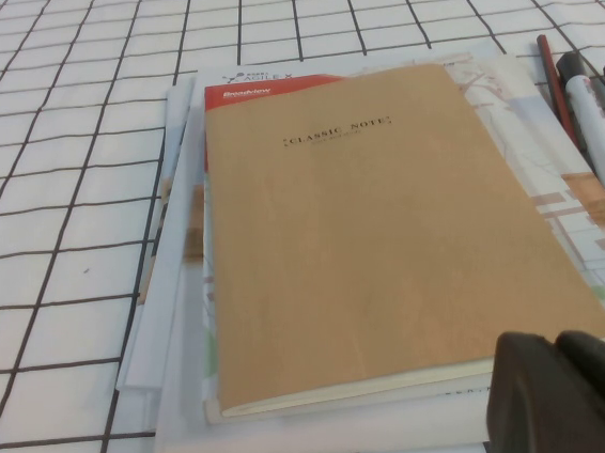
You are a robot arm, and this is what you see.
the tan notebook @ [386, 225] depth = 11.1 in.
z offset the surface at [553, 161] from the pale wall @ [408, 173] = Not in the image.
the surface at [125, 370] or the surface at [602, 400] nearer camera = The surface at [602, 400].
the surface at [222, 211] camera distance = 12.0 in.
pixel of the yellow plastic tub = Not in view.
